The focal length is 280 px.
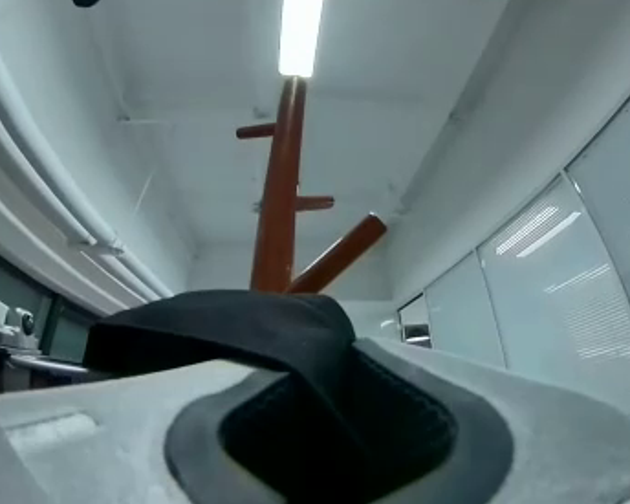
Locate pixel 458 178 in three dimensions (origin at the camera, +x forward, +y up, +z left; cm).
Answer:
(252.8, 71.7, -146.4)

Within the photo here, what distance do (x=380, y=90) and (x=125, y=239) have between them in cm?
269.7

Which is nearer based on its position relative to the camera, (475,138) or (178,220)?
(475,138)

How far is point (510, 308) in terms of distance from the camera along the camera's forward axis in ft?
6.231

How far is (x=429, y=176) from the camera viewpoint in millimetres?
3101

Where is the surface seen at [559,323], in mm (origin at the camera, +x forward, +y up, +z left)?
(1445, -535, -1578)

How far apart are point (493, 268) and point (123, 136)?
133.42 inches

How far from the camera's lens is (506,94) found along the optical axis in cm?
176.6

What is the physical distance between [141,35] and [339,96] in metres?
1.656

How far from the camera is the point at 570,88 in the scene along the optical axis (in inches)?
46.49

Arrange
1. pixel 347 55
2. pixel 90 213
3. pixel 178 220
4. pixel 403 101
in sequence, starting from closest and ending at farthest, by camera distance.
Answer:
1. pixel 90 213
2. pixel 347 55
3. pixel 403 101
4. pixel 178 220

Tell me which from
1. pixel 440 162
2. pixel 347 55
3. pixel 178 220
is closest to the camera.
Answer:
pixel 347 55

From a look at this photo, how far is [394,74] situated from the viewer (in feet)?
6.305

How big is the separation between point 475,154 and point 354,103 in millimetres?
1249

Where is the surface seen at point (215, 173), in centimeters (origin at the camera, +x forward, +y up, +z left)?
(285.2, 82.8, 109.4)

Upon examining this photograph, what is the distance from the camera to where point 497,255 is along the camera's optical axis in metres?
2.046

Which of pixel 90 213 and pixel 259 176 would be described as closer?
pixel 90 213

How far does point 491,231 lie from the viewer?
2081mm

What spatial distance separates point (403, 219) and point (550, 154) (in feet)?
7.782

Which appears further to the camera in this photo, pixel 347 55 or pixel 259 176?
pixel 259 176

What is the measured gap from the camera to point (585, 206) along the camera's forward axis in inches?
48.71

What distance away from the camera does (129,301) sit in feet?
8.896

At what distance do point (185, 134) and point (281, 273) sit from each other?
105.90 inches
